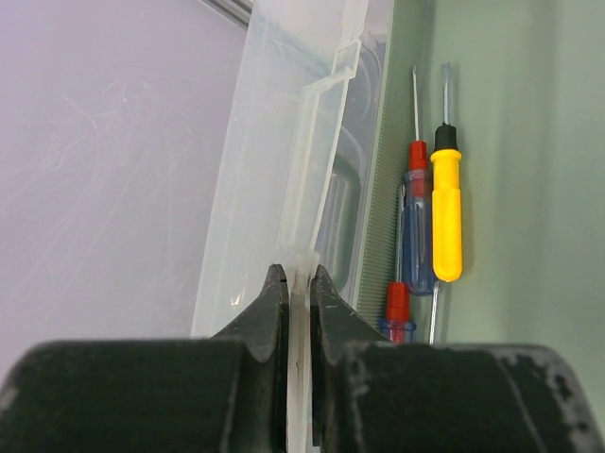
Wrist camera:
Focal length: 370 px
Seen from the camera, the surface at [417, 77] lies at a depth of thirty-six centimetres.
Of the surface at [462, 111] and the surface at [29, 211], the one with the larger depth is the surface at [29, 211].
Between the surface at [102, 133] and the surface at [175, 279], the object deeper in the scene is the surface at [175, 279].
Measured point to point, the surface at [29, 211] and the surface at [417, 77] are forty-five centimetres apart.
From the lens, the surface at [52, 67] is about forty-four centimetres away.
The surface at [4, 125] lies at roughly forty-one centimetres from the camera.
